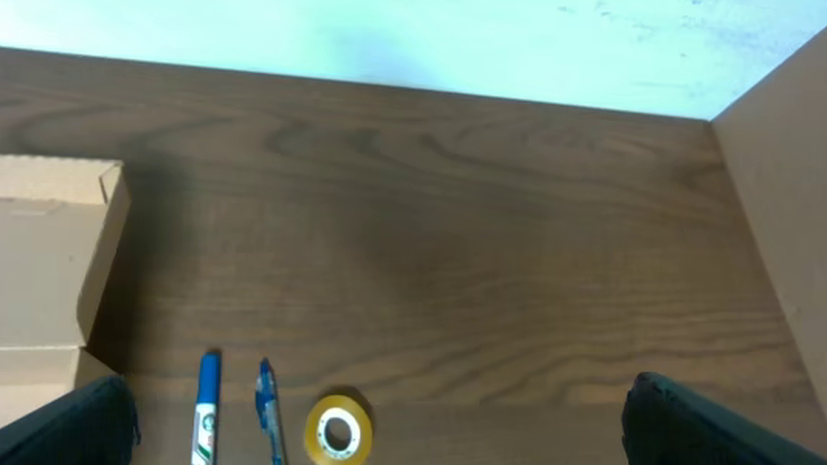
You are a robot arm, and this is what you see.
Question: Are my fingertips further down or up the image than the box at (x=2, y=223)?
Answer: The fingertips are further down in the image.

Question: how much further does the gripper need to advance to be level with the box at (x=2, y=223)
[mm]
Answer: Looks like 265 millimeters.

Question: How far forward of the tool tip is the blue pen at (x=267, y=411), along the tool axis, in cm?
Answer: That'd be 23.6 centimeters.

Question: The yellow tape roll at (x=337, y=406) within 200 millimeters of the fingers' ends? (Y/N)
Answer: N

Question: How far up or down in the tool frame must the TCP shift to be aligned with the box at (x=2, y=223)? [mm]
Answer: The TCP, moving up or down in the gripper's frame to center on the box at (x=2, y=223), needs to go 77 millimeters down.

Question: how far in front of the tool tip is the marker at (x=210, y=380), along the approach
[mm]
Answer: About 244 millimeters along the axis.

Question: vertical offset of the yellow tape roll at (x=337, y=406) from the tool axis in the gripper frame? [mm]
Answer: Move 225 millimeters down.

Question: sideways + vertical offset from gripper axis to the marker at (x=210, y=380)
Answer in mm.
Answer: To line the gripper up with the marker at (x=210, y=380) in its own frame, it should move 134 millimeters to the left and 205 millimeters down.

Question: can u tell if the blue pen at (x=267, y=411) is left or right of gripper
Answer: The answer is left.

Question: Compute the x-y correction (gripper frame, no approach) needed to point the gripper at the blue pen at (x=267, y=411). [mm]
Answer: Move the gripper 89 millimeters to the left and 229 millimeters down.

